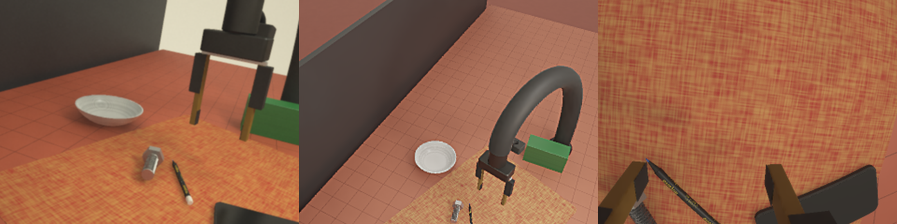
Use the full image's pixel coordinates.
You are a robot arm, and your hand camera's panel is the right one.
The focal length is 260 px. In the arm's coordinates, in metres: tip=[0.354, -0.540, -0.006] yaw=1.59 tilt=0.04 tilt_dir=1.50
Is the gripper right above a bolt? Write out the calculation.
Bolt: pixel (646, 222)
Where the gripper would land: (707, 136)
Offset right in the picture ≈ -0.061 m
Offset up in the picture ≈ -0.087 m
Picture right, in the arm's axes = (cos(yaw), sin(yaw)) = (cos(1.59), sin(1.59)) = (-0.019, 1.000)
Picture up, in the arm's axes = (-sin(yaw), cos(yaw)) = (-1.000, -0.019)
Move = offset right × picture right + offset up × picture up = -0.061 × (-0.019, 1.000) + (-0.087) × (-1.000, -0.019) = (0.088, -0.059) m
Target = tip + move = (0.354, -0.540) + (0.088, -0.059) = (0.442, -0.599) m
Distance to move = √(0.088² + (-0.059)²) = 0.106 m
Lined up (within 0.02 m)? 0.106 ≥ 0.02, so no
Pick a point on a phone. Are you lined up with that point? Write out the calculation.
Phone: pixel (831, 196)
Where the gripper would land: (707, 136)
Offset right in the picture ≈ 0.130 m
Offset up in the picture ≈ -0.072 m
Picture right, in the arm's axes = (cos(yaw), sin(yaw)) = (cos(1.59), sin(1.59)) = (-0.019, 1.000)
Picture up, in the arm's axes = (-sin(yaw), cos(yaw)) = (-1.000, -0.019)
Move = offset right × picture right + offset up × picture up = 0.130 × (-0.019, 1.000) + (-0.072) × (-1.000, -0.019) = (0.070, 0.131) m
Target = tip + move = (0.354, -0.540) + (0.070, 0.131) = (0.424, -0.409) m
Distance to move = √(0.070² + 0.131²) = 0.149 m
Lined up (within 0.02 m)? 0.149 ≥ 0.02, so no
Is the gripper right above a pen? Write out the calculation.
Pen: pixel (688, 200)
Where the gripper would land: (707, 136)
Offset right in the picture ≈ -0.019 m
Offset up in the picture ≈ -0.067 m
Picture right, in the arm's axes = (cos(yaw), sin(yaw)) = (cos(1.59), sin(1.59)) = (-0.019, 1.000)
Picture up, in the arm's axes = (-sin(yaw), cos(yaw)) = (-1.000, -0.019)
Move = offset right × picture right + offset up × picture up = -0.019 × (-0.019, 1.000) + (-0.067) × (-1.000, -0.019) = (0.067, -0.018) m
Target = tip + move = (0.354, -0.540) + (0.067, -0.018) = (0.421, -0.558) m
Distance to move = √(0.067² + (-0.018)²) = 0.069 m
Lined up (within 0.02 m)? 0.069 ≥ 0.02, so no
